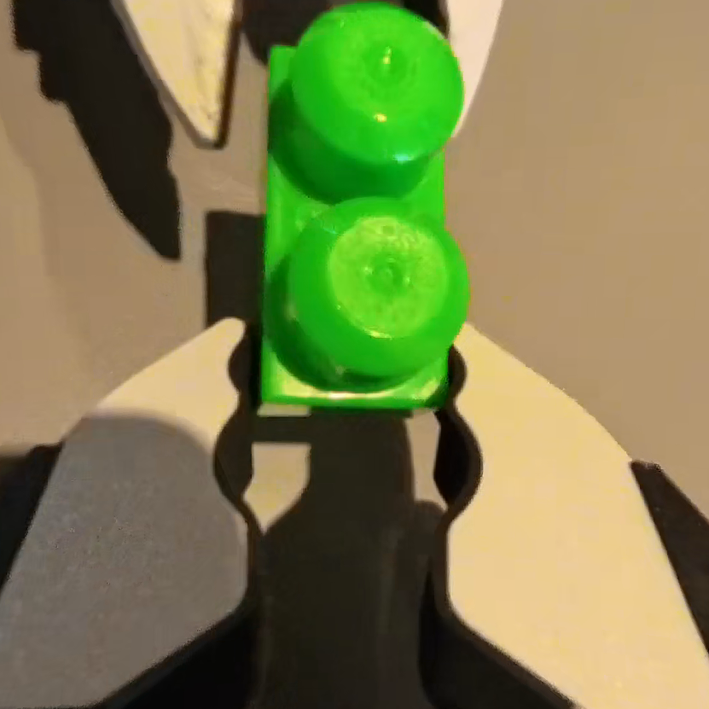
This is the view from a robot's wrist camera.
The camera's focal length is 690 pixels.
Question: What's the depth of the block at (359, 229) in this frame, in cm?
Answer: About 9.5 centimeters from the camera.

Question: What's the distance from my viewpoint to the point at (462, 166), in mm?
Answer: Depth: 218 millimeters.

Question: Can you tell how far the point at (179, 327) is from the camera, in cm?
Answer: About 17.5 centimeters from the camera.

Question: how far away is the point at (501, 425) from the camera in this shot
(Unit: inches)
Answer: Its depth is about 3.8 inches.

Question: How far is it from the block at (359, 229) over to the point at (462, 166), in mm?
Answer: Roughly 133 millimeters.

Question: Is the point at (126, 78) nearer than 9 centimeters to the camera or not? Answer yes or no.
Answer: no

